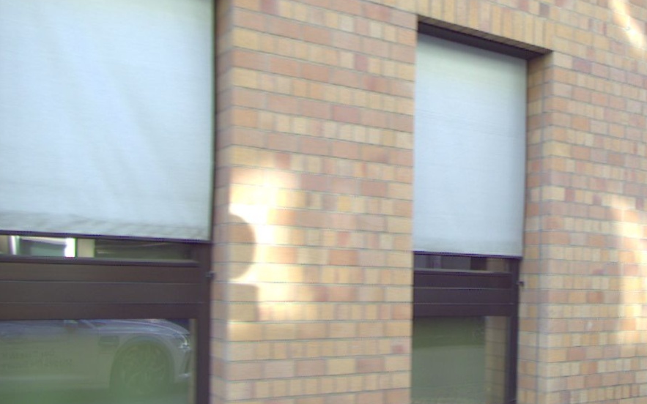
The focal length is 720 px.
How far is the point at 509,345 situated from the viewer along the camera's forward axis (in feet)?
21.0

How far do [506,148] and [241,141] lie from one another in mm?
2698

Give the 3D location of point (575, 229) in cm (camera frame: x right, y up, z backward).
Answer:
(229, -24, -647)

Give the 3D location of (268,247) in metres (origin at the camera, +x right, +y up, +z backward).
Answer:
(-0.37, -0.29, -4.88)

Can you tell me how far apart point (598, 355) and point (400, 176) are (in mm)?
2706

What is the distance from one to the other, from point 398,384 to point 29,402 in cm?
255

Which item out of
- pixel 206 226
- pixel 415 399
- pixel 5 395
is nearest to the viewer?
pixel 5 395

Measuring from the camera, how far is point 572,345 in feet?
20.9

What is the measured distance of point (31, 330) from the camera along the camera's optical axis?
4620mm

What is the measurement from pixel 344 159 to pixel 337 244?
0.58 meters

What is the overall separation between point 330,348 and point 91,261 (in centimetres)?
170

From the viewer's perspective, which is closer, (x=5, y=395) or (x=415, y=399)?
(x=5, y=395)

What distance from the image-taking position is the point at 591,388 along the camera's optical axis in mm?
6425

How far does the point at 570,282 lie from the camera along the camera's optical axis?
636cm

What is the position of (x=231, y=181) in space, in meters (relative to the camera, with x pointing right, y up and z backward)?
(-0.60, 0.12, -4.78)

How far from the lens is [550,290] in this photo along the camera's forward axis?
6.24 m

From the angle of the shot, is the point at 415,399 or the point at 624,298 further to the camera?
the point at 624,298

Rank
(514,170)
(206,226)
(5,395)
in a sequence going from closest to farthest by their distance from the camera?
1. (5,395)
2. (206,226)
3. (514,170)

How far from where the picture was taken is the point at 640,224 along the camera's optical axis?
695cm

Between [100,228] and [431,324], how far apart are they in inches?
118

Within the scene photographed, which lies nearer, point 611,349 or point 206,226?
point 206,226

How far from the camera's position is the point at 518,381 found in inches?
251

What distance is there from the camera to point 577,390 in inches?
249
